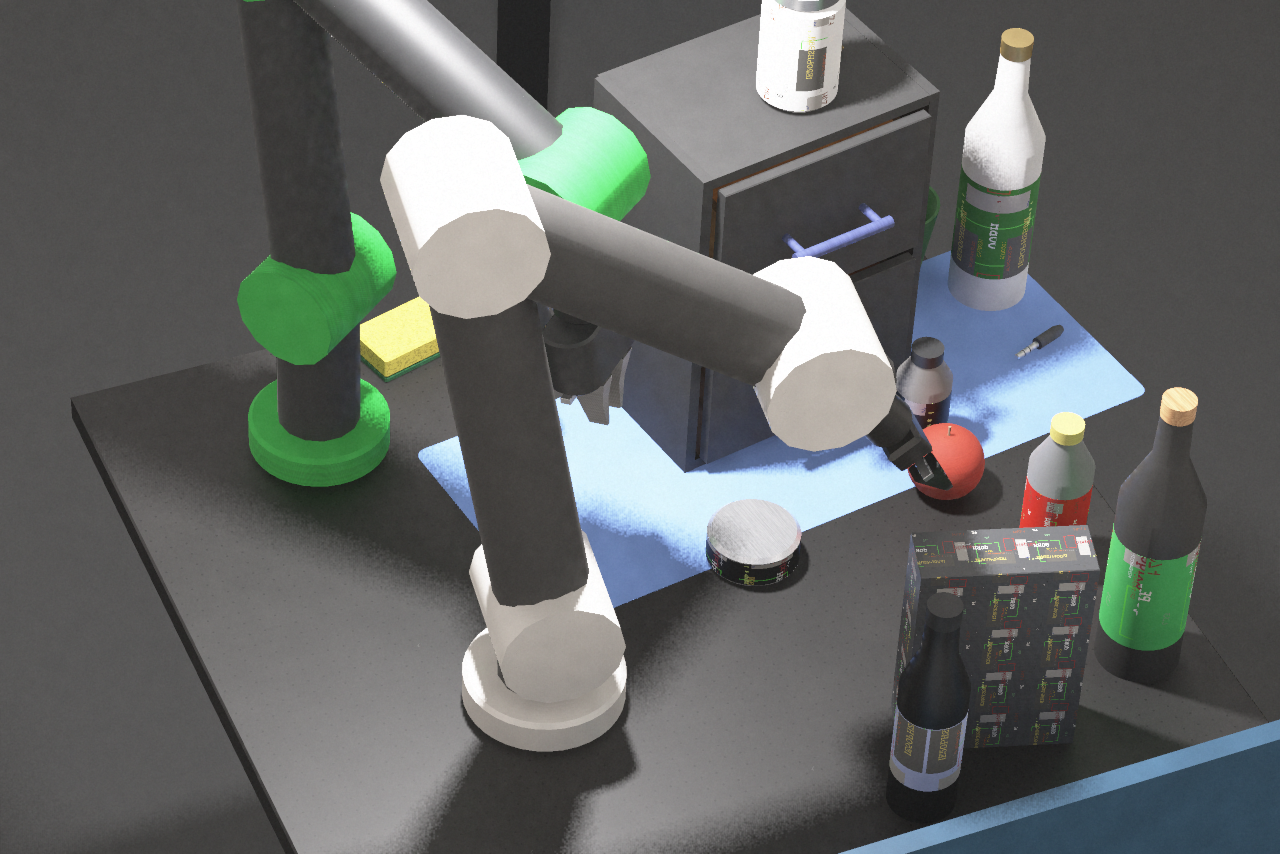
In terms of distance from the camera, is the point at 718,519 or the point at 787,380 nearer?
the point at 787,380

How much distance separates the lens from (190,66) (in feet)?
18.662

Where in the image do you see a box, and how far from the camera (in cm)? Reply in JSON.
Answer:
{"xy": [1009, 624], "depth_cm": 349.8}

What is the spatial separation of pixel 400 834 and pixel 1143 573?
2.212 ft

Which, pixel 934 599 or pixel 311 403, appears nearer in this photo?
pixel 934 599

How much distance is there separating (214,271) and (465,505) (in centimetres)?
164.5

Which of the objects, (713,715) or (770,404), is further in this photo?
(713,715)

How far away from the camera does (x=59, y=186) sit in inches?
216.00

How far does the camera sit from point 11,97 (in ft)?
18.444

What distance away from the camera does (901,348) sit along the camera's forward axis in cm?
389.7

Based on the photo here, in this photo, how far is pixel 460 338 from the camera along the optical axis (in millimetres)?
3277

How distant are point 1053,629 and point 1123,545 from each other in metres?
0.117

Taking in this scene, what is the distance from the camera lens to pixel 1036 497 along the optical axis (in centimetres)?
370.5

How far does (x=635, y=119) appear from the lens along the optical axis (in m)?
3.675

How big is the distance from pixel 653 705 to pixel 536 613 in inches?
7.52

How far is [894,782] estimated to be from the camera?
351.9 centimetres

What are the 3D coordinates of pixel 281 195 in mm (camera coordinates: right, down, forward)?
(-312, -201, 3621)

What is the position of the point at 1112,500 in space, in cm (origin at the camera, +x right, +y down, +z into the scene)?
(58.1, 9.0, 512.1)
